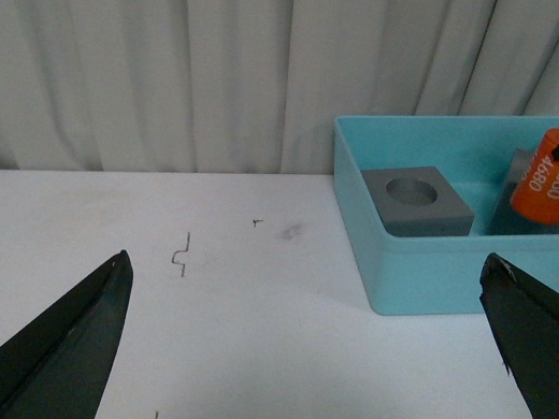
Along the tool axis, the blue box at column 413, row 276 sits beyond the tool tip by 19.3 centimetres.
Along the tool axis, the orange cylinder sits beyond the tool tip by 25.4 centimetres.
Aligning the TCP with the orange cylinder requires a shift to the right.
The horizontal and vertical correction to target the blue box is 12.3 centimetres to the right and 19.4 centimetres down.
